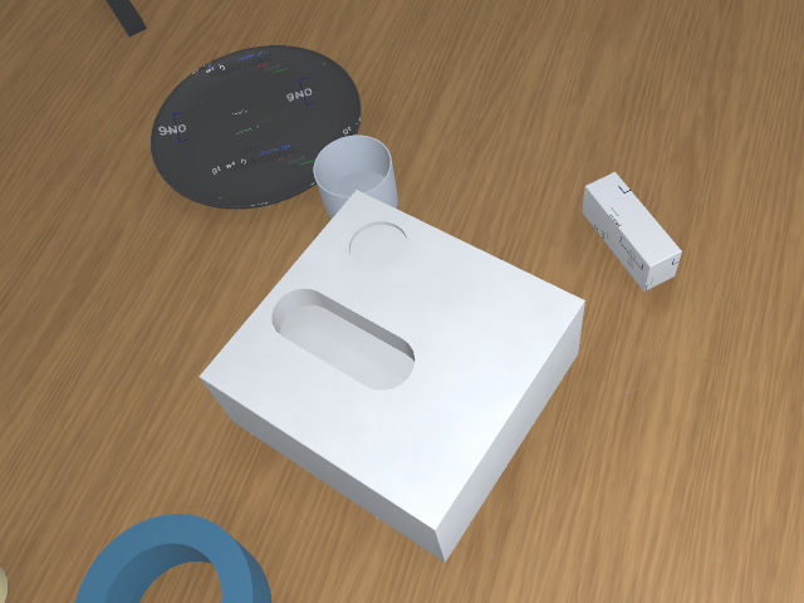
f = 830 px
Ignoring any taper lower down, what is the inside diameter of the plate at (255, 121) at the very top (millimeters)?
approximately 194 mm
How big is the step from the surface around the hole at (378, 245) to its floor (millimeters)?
approximately 3 mm
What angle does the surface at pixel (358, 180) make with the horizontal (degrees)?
approximately 1°
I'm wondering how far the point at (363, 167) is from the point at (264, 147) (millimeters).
approximately 102 mm
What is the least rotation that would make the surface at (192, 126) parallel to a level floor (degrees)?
approximately 0°
